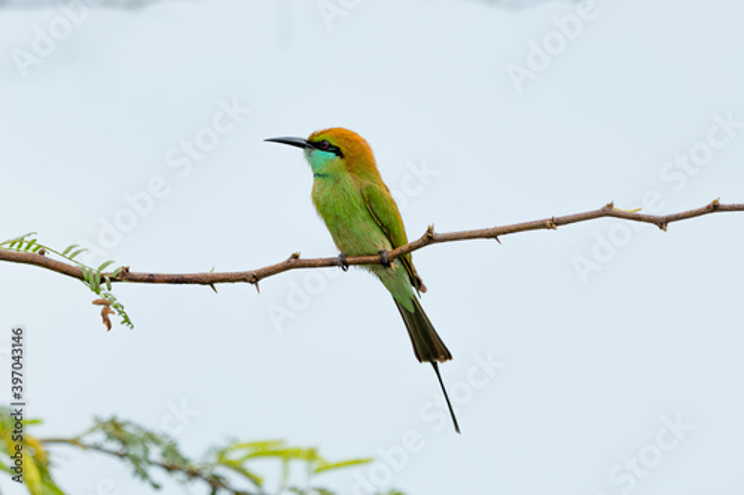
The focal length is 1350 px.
Distance of the bird at pixel (369, 229) from the lens?
Answer: 0.830 meters
Check the length of the bird at pixel (369, 229).
Answer: 0.205 meters
Is the bird at pixel (369, 229)'s width under 0.02 meters?
Answer: no
